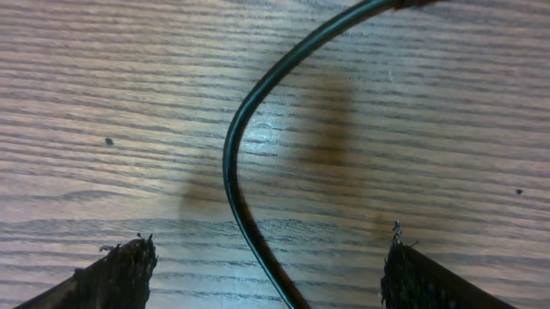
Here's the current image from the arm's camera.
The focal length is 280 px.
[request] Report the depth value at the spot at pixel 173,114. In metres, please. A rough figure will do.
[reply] 0.11
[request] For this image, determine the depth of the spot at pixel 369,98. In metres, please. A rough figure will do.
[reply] 0.10
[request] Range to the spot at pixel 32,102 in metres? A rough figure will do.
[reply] 0.12
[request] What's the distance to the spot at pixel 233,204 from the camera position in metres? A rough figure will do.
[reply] 0.11
